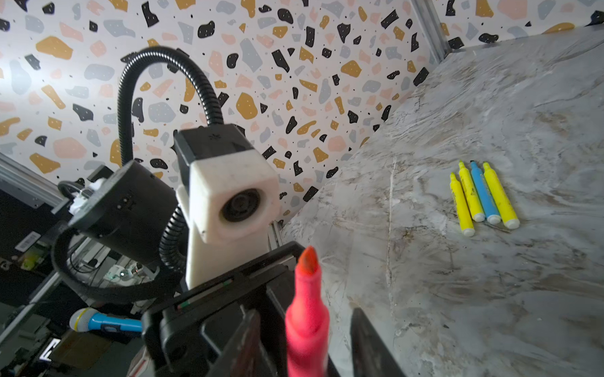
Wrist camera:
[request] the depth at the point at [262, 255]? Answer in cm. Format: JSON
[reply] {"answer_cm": 15.7}
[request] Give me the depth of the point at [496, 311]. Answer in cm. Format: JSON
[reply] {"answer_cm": 25.7}
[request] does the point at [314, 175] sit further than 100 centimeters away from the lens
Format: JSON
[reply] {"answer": false}
